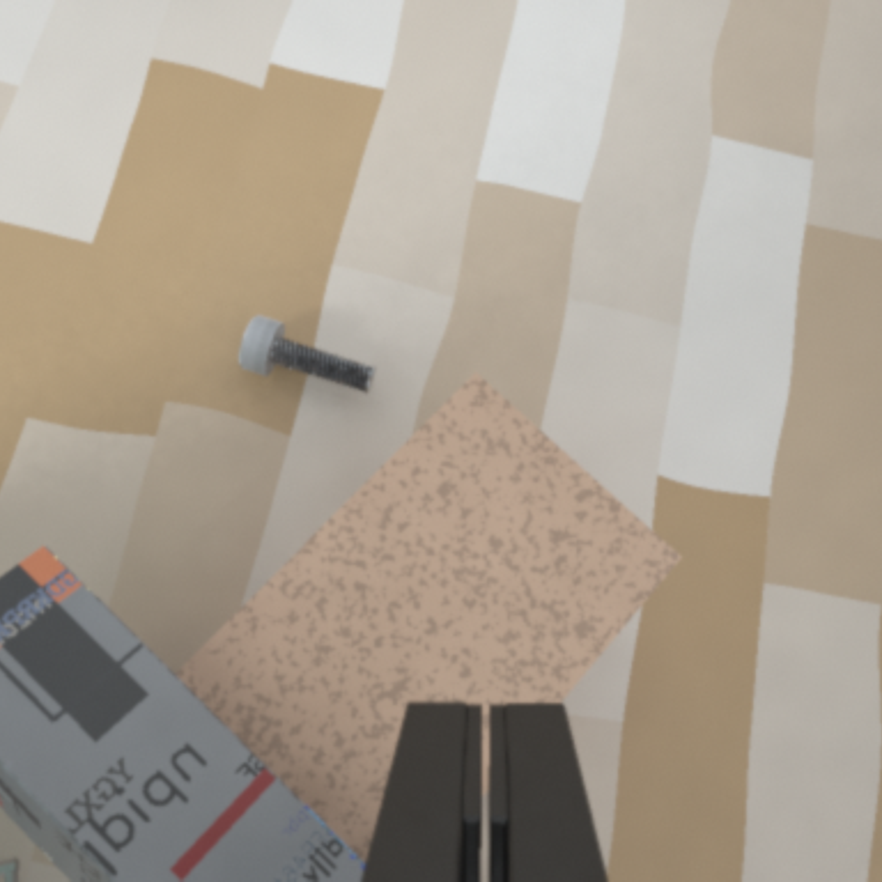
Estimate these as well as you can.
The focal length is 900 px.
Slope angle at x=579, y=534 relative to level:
0 degrees
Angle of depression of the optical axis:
74 degrees
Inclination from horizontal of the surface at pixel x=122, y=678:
21 degrees
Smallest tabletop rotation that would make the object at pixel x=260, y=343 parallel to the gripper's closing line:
16 degrees
